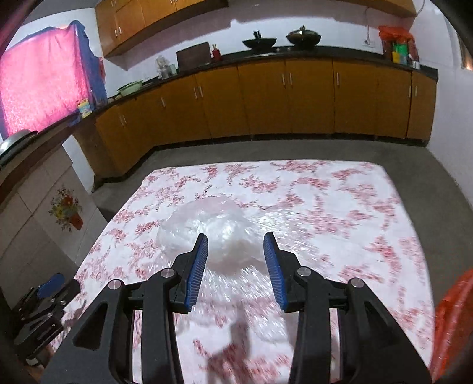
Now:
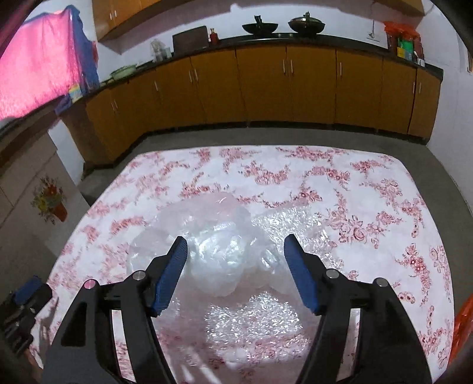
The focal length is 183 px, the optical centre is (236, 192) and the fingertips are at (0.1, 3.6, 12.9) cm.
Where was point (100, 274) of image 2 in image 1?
[130, 265]
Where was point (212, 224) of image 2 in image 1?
[216, 215]
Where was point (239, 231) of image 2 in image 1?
[237, 224]
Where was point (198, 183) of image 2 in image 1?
[208, 193]
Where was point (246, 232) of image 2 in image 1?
[242, 223]
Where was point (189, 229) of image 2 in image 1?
[198, 220]
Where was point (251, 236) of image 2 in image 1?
[246, 226]
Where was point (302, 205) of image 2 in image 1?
[287, 207]
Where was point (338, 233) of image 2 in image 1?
[314, 227]
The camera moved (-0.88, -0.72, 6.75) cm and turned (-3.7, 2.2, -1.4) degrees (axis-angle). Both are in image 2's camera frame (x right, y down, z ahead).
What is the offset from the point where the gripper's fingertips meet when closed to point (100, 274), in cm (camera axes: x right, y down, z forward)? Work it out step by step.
Same point in image 1: (130, 265)
Lens distortion: too large to triangulate
Depth by eye ≈ 15.9 cm
Right of the camera ≈ -16.5 cm
Down from the camera ≈ 10.0 cm
Offset = (right, down, depth) − fingertips = (-16.5, 10.0, 15.9) − (0.1, 3.6, 12.9) = (-16.6, 6.4, 3.0) cm
Between the fingers? no
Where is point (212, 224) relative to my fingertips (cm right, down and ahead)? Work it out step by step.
Same point in image 1: (216, 215)
Lens distortion: too large to triangulate
Depth by eye ≈ 13.6 cm
Right of the camera = (x − centre x) × depth / focal length = (212 − 236) × 13.6 / 183 = -1.8 cm
Down from the camera = (y − centre y) × depth / focal length = (224 − 192) × 13.6 / 183 = 2.4 cm
Offset = (right, down, depth) − fingertips = (-1.8, 2.4, 13.6) − (0.1, 3.6, 12.9) = (-1.9, -1.2, 0.7) cm
Between the fingers? maybe
